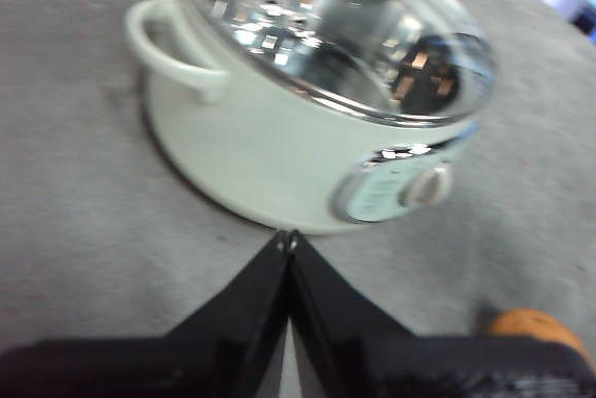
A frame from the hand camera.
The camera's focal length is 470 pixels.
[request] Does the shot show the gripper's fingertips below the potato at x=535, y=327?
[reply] No.
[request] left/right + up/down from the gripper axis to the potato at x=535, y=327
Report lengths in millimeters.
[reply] 176 mm to the right; 164 mm down.
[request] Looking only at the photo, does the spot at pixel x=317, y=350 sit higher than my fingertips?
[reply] No.
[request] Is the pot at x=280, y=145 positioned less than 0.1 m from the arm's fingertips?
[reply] No.
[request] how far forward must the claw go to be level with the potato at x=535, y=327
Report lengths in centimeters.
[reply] 15.7 cm.
